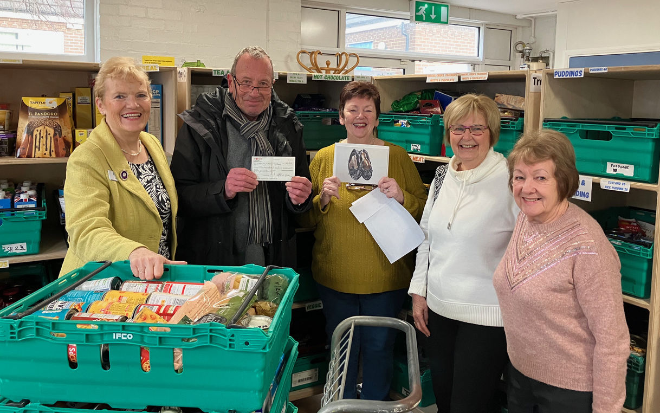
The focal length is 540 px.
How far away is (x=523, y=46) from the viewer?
958cm

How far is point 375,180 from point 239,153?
63 centimetres

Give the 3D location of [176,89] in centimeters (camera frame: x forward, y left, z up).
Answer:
(263, 75, 58)

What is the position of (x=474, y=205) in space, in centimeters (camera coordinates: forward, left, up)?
(201, -54, 1)

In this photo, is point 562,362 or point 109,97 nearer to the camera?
point 562,362

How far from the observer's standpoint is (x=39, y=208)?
254cm

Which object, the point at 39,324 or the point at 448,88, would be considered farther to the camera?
the point at 448,88

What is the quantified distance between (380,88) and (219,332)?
2357mm

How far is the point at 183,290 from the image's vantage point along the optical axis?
1336 millimetres

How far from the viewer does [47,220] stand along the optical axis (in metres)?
2.99

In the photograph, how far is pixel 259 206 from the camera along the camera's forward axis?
2330 millimetres

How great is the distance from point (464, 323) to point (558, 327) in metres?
0.49

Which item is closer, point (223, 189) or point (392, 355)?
point (223, 189)

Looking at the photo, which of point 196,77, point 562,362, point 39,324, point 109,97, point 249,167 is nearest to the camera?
point 39,324

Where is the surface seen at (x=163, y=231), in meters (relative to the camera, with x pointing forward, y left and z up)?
(2.05, 0.64, -0.09)

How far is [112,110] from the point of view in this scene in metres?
1.91

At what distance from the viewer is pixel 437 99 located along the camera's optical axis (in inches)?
114

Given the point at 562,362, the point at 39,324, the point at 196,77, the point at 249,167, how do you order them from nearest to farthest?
the point at 39,324, the point at 562,362, the point at 249,167, the point at 196,77

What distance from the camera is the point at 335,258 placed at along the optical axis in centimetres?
256

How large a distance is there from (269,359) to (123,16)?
17.9 feet

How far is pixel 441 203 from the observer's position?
7.02ft

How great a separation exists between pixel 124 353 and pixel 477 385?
138cm

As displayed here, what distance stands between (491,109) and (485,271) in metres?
0.62
